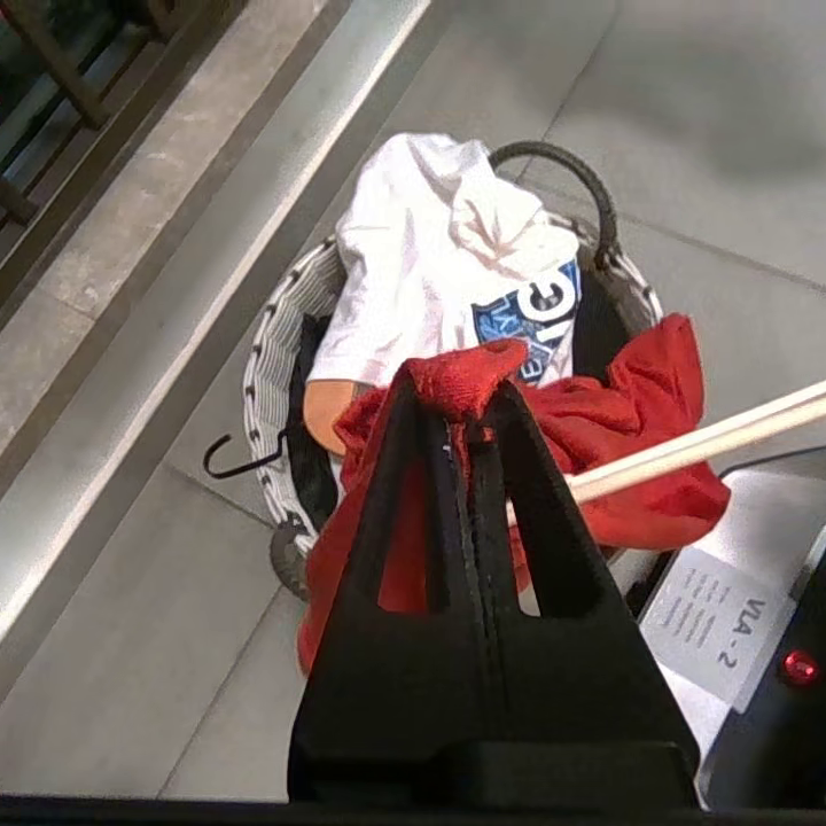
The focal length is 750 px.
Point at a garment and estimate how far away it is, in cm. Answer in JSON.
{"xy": [451, 244], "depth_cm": 65.8}
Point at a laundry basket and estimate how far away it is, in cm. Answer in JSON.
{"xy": [620, 311], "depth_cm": 65.7}
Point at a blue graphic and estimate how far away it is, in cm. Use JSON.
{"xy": [532, 313], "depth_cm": 63.3}
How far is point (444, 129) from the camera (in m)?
1.157
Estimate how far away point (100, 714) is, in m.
0.934
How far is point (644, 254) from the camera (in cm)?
103.2
